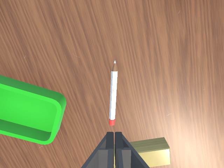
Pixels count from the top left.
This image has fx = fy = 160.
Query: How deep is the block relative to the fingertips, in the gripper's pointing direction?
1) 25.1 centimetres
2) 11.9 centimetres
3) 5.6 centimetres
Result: 2)
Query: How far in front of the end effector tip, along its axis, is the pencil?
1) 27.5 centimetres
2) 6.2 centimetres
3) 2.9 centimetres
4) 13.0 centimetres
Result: 4)
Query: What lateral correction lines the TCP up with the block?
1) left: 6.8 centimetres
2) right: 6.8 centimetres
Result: 2)
